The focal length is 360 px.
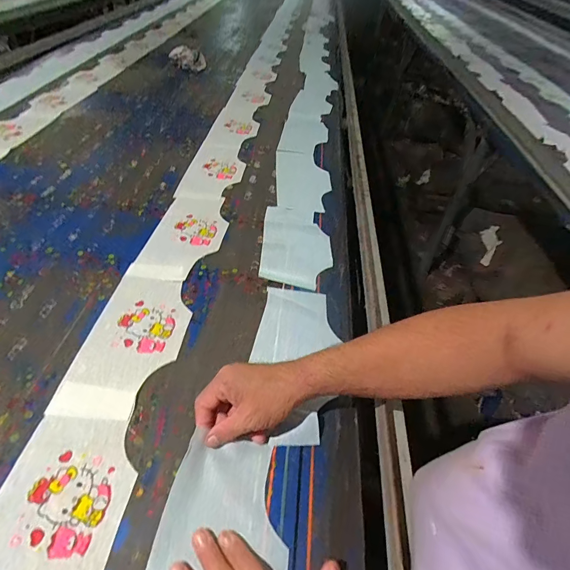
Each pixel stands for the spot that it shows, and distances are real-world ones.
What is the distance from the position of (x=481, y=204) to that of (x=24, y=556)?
2802mm

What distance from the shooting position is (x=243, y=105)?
1.195 m

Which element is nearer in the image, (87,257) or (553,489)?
(553,489)

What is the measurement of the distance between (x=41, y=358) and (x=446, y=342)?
526 millimetres

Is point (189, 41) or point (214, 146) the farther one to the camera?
point (189, 41)

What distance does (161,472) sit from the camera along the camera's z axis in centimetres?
40.9

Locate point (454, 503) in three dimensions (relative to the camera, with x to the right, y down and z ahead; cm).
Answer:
(15.6, 20.2, 33.0)

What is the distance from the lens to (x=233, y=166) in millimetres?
914

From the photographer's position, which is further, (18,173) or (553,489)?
(18,173)

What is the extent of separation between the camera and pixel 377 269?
0.697m

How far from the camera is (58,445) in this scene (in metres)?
0.418

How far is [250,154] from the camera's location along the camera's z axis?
970 millimetres

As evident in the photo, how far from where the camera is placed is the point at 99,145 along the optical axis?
3.060 ft

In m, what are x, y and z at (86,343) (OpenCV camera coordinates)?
(-0.286, 0.085, 0.518)

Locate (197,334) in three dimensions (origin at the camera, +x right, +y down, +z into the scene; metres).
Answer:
(-0.133, 0.076, 0.544)

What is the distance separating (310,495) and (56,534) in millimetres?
266

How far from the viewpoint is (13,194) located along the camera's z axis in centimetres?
75.7

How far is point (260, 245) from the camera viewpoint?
71.1 centimetres

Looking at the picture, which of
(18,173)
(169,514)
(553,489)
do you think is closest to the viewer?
(553,489)

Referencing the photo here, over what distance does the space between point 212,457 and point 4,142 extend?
37.93 inches

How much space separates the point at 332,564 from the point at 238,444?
0.150 meters

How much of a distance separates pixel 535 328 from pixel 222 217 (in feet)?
1.927

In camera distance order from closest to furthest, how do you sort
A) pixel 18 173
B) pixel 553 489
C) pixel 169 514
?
pixel 553 489 → pixel 169 514 → pixel 18 173
